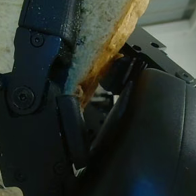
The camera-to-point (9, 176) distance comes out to 0.073 m.
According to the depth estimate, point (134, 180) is 0.060 m from the camera.
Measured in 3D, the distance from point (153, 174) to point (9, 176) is 0.052 m.
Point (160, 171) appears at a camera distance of 0.061 m.
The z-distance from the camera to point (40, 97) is 0.074 m.
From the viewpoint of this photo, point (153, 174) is 0.061 m away.
